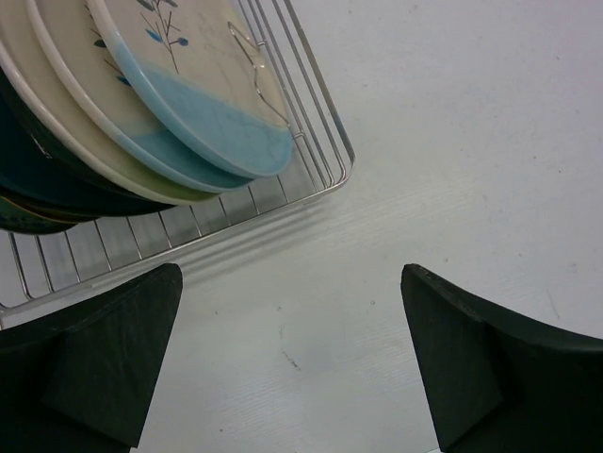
Suppose the dish rack near (x=101, y=252) doesn't move. Would the cream plate near (x=28, y=70) have to travel farther from the camera or closer to the camera to reach it?
Options: closer | farther

farther

To bring the dish rack near (x=101, y=252) over to the cream plate near (x=28, y=70), does the robot need to move it down or up in the image?
Options: down | up

up

Does the gripper move toward the dish rack near (x=101, y=252) when it travels right?
Options: No | Yes

No

in the photo, which way should the gripper shift sideways to get out of the way of the cream plate near (x=28, y=70)?
Options: right | left

right

